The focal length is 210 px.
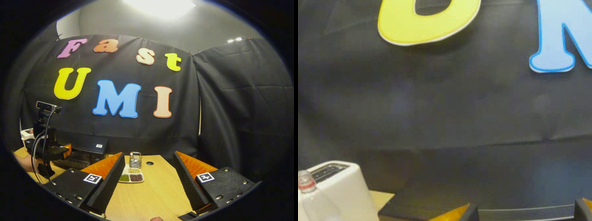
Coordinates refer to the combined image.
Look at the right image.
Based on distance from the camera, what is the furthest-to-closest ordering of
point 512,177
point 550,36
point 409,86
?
point 409,86 > point 550,36 > point 512,177

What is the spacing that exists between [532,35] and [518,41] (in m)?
0.039

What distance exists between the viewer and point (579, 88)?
0.412m

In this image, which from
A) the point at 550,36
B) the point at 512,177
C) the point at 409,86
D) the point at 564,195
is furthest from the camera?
the point at 409,86

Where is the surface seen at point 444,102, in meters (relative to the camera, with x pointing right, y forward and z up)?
(-0.001, 0.518, 0.023)

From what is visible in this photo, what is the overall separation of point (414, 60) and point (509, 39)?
9.67 inches

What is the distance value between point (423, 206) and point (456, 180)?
0.220 feet

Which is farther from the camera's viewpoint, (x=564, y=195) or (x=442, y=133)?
(x=442, y=133)

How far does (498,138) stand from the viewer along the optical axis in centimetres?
48.3

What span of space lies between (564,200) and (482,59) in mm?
407

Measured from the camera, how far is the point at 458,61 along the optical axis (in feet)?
1.651

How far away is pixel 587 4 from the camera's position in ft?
1.300

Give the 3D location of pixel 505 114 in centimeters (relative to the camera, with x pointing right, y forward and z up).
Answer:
(14.1, 47.4, -1.1)

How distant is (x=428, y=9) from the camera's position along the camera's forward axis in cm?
53.0

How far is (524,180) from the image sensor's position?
0.216m

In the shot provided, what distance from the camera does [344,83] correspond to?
60.0cm

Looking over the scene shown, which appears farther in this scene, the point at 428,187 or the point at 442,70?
the point at 442,70

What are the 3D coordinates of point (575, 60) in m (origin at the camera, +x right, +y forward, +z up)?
(0.299, 0.413, 0.141)

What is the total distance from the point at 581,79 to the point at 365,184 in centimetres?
57.5

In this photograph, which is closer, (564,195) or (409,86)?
(564,195)

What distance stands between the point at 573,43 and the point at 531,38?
10.6 cm

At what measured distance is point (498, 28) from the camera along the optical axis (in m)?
0.473

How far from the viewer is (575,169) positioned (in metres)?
0.213
